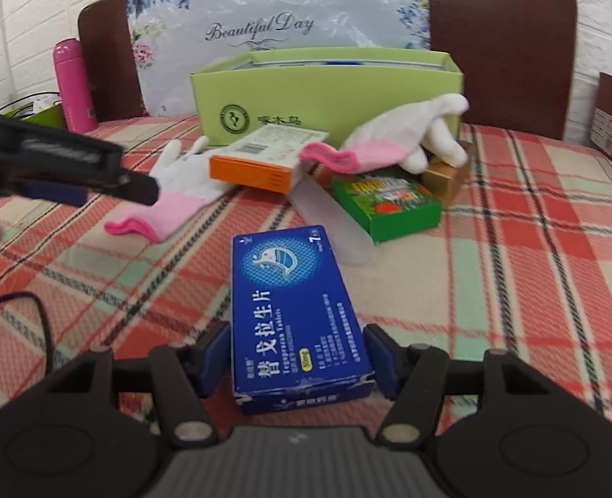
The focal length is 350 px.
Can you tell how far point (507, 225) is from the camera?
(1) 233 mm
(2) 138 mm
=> 1
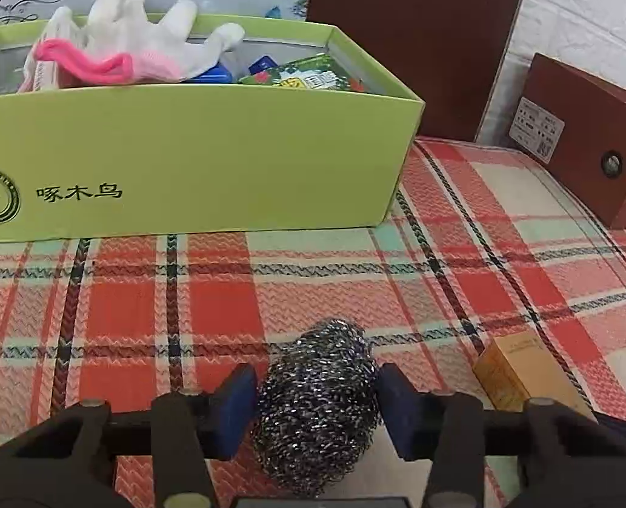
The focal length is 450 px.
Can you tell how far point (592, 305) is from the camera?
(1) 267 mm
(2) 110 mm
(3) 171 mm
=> 1
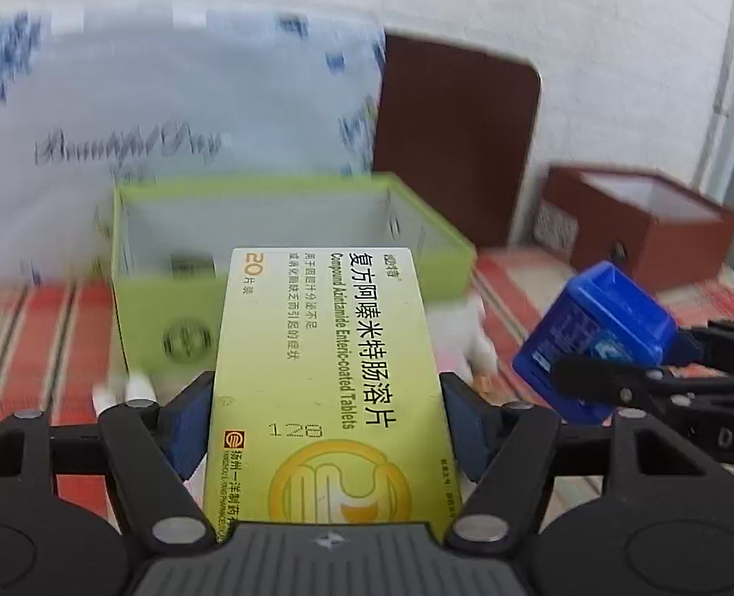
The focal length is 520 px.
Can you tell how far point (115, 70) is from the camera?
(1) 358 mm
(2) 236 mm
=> 1
